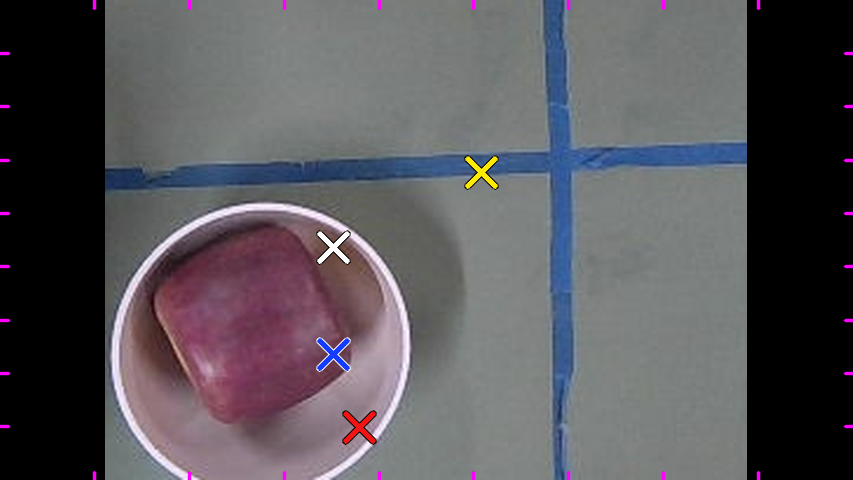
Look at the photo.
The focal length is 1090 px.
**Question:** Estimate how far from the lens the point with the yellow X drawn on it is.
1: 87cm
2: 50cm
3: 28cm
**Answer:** 2

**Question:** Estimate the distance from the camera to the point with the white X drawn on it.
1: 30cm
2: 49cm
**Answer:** 2

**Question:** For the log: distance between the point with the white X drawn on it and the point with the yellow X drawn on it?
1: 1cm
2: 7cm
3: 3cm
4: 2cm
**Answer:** 2

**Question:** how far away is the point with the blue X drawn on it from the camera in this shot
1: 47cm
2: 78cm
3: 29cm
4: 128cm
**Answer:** 1

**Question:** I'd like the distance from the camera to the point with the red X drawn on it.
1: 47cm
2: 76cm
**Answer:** 1

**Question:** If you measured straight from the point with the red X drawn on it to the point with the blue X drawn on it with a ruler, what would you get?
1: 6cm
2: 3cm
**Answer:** 2

